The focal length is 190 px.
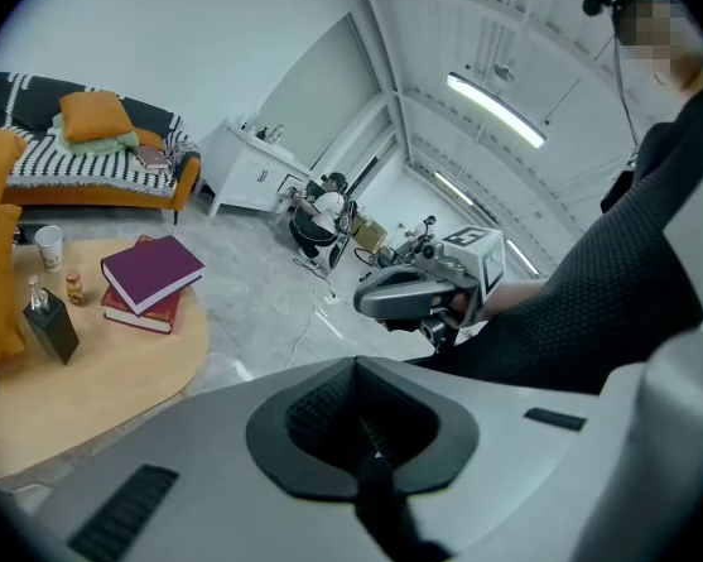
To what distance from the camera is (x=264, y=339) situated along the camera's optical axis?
42.11 inches

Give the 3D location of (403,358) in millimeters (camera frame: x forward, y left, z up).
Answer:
(1906, -540, -818)

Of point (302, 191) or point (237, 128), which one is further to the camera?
point (302, 191)

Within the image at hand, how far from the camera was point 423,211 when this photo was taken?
15.480 ft

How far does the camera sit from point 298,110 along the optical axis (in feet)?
5.827

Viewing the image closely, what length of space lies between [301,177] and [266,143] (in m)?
0.536

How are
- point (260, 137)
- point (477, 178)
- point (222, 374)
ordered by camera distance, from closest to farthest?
point (222, 374) < point (260, 137) < point (477, 178)

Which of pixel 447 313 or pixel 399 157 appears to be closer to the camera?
pixel 447 313

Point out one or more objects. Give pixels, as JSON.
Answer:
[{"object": "purple book", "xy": [150, 269]}]

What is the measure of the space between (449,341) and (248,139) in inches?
70.90

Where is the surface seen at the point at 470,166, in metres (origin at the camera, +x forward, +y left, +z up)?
(3.032, -2.372, 2.271)

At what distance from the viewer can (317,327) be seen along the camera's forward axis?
1.461 m

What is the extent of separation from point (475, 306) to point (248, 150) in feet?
5.935

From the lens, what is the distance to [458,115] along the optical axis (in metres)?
2.016

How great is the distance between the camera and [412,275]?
223mm

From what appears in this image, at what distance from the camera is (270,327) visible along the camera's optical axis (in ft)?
3.822

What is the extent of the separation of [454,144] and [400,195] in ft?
7.001

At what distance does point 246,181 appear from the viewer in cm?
149.1
